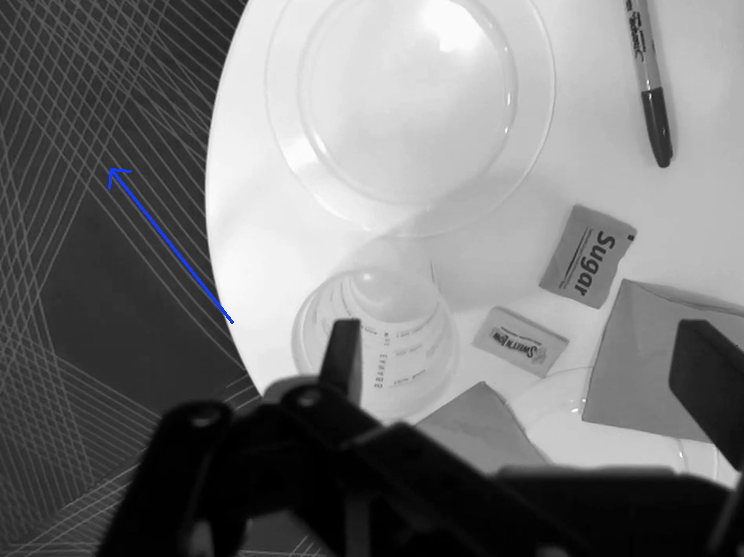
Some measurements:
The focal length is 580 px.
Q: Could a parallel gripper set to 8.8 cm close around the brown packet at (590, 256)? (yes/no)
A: Yes
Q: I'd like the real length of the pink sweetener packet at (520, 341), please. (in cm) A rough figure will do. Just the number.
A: 6
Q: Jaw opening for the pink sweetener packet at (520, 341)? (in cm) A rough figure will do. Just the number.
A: 4
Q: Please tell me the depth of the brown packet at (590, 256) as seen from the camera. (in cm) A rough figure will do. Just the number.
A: 40
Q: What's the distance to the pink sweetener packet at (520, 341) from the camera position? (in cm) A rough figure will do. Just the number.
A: 42
